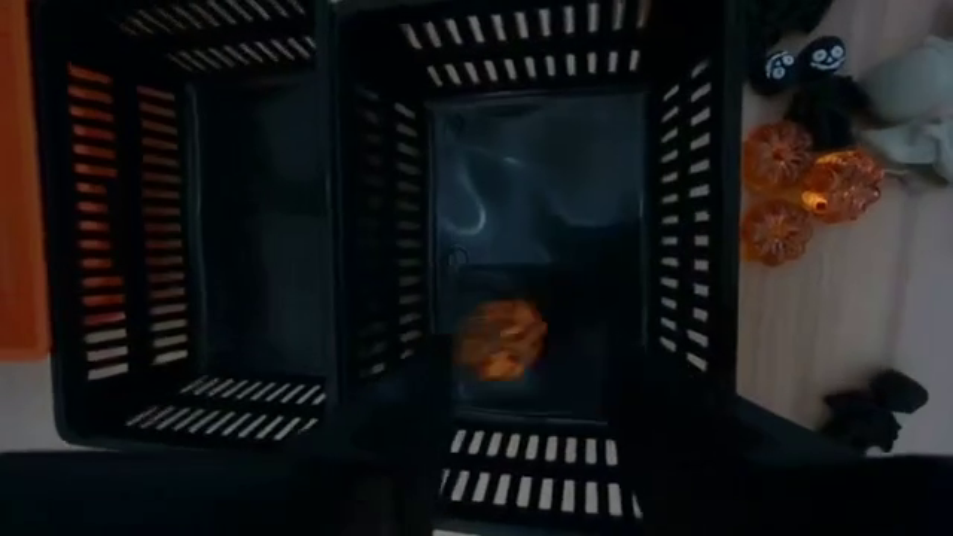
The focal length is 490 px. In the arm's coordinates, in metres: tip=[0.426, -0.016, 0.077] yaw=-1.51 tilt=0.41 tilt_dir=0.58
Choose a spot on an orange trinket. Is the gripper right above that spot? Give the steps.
Orange trinket: pixel (501, 335)
Where the gripper would land: (550, 318)
Gap right in the image ≈ -0.016 m
Gap up in the image ≈ -0.005 m
Image right, in the arm's axes = (cos(yaw), sin(yaw)) = (cos(-1.51), sin(-1.51)) = (0.061, -0.998)
Image up, in the arm's axes = (-sin(yaw), cos(yaw)) = (0.998, 0.061)
Move = gap right × image right + gap up × image up = -0.016 × (0.061, -0.998) + (-0.005) × (0.998, 0.061) = (-0.006, 0.016) m
New position = tip + move = (0.426, -0.016) + (-0.006, 0.016) = (0.420, 0.000) m
Distance to move = √((-0.006)² + 0.016²) = 0.017 m
Lined up (within 0.02 m)? 0.017 < 0.02, so yes
